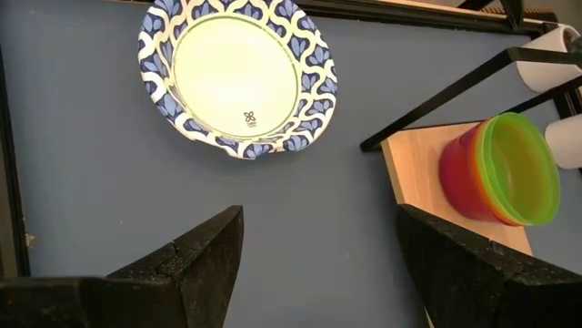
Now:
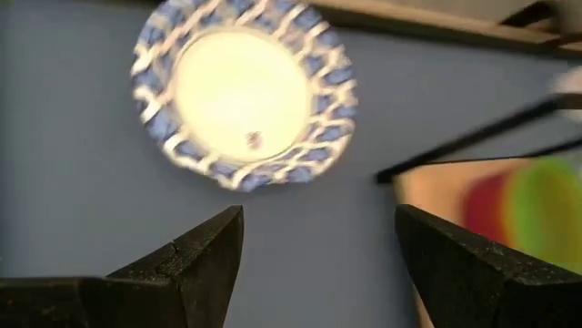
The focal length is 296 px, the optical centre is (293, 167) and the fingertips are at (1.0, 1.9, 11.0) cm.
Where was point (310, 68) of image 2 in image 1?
[296, 50]
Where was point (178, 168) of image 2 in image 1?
[189, 140]
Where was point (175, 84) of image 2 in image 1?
[175, 69]
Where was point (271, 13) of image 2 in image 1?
[256, 1]
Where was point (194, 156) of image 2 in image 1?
[201, 131]
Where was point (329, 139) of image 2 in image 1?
[318, 112]
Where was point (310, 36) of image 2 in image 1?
[292, 21]
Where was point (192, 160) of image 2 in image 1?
[200, 134]
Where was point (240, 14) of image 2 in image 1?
[228, 3]
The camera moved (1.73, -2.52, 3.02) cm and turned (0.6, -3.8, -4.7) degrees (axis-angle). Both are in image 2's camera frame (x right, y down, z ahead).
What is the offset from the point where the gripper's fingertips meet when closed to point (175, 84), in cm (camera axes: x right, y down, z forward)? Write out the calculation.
In image 1: (175, 69)
Lens distortion: small
Corrected for the turn = (175, 69) rotated by (-0.6, 3.8, 4.7) degrees = (206, 66)
Shift in x = 206 − 175 = 31 px
Pixels from centre = 206 − 293 = -87 px
Depth = (focal length × move right − pixels from centre × move ahead) / shift = (296 × 1.73 − (-87) × 3.02) / 31 = (512.08 − (-262.74)) / 31 = 774.82 / 31 = 25.0 cm
Right of the camera ≈ -10.1 cm
Down from the camera ≈ -7.1 cm
From the fingertips = (right, down, depth) − fingertips = (-10.1, -7.1, 25.0) − (1.0, 1.9, 11.0) = (-11.1, -9.0, 14.0) cm
Between the fingers? no
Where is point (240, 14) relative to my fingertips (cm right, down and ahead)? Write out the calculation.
In image 1: (228, 3)
Lens distortion: small
Corrected for the turn = (228, 3) rotated by (-0.6, 3.8, 4.7) degrees = (262, 5)
Shift in x = 262 − 240 = 22 px
Pixels from centre = 262 − 293 = -31 px
Depth = (focal length × move right − pixels from centre × move ahead) / shift = (296 × 1.73 − (-31) × 3.02) / 22 = (512.08 − (-93.62)) / 22 = 605.7 / 22 = 27.5 cm
Right of the camera ≈ -5.0 cm
Down from the camera ≈ -14.4 cm
From the fingertips = (right, down, depth) − fingertips = (-5.0, -14.4, 27.5) − (1.0, 1.9, 11.0) = (-6.0, -16.3, 16.5) cm
Between the fingers? no
